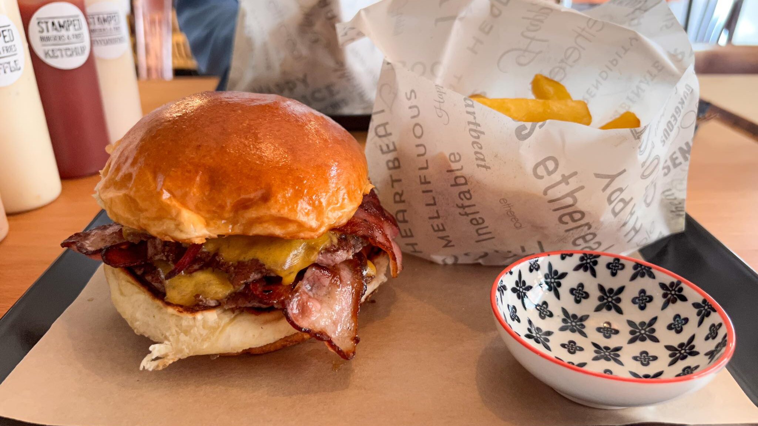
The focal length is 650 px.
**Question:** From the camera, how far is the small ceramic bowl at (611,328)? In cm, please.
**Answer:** 26.7

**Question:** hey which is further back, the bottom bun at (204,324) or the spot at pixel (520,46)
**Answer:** spot at pixel (520,46)

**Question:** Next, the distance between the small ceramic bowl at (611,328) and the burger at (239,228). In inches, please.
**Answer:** 6.1

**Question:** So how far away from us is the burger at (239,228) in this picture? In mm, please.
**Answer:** 236

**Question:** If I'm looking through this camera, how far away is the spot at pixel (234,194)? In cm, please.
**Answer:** 23.3

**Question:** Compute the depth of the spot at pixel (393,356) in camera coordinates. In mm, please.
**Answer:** 263

